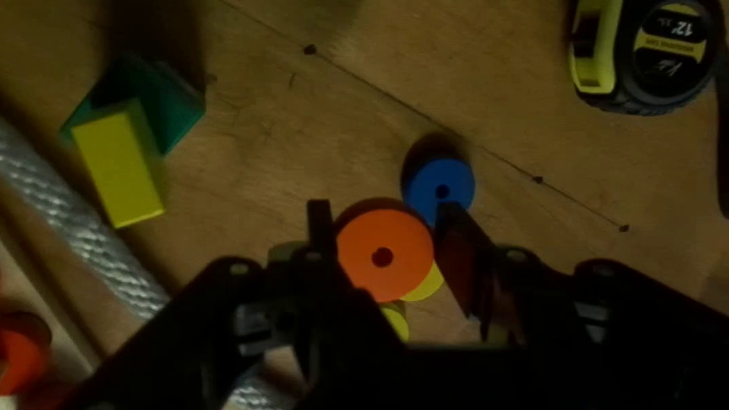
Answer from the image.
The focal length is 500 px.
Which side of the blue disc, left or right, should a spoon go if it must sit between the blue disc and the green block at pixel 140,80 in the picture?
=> left
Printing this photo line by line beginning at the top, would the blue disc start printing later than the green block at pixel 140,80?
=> yes
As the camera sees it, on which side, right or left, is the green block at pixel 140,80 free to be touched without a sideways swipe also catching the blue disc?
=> left
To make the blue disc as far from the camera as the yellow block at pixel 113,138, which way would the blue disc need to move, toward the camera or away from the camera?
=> toward the camera
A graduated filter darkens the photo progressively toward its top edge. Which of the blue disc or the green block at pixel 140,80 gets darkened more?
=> the green block
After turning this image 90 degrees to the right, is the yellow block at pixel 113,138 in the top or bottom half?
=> top
